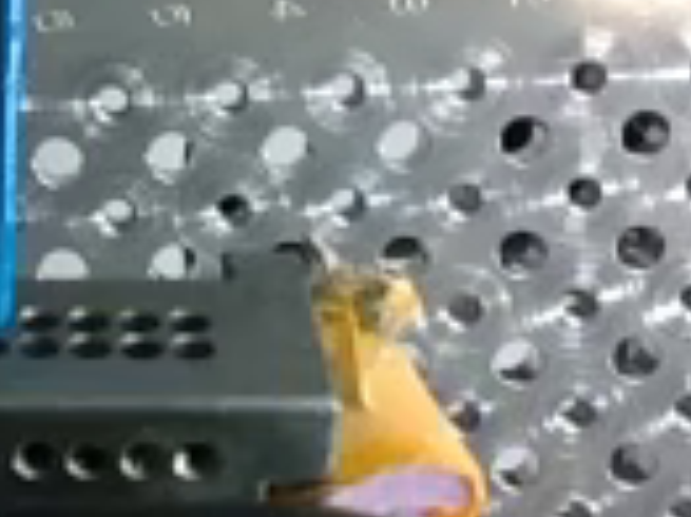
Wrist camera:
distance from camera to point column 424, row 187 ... 11.3in
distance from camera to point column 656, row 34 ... 11.3in
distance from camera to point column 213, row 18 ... 10.8in
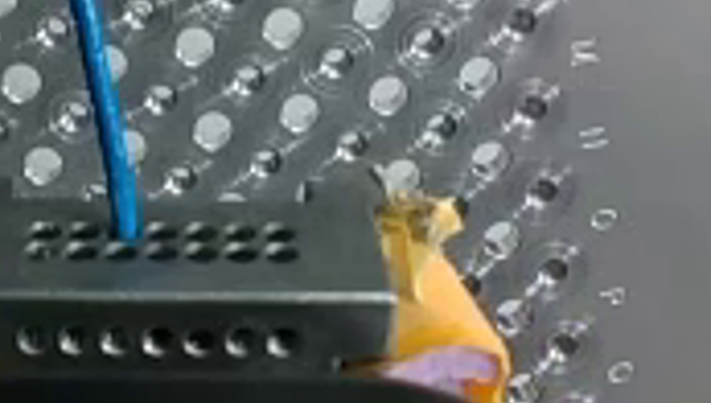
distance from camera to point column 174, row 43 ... 11.8in
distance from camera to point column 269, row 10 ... 11.8in
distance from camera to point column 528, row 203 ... 12.8in
